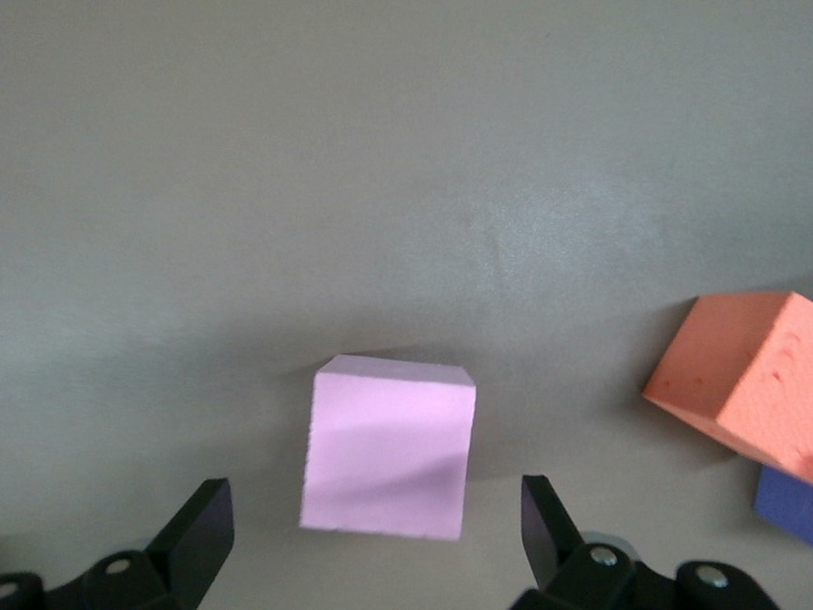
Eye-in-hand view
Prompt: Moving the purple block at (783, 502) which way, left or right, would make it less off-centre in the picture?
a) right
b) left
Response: b

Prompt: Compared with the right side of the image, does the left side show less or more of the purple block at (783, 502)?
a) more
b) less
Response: b

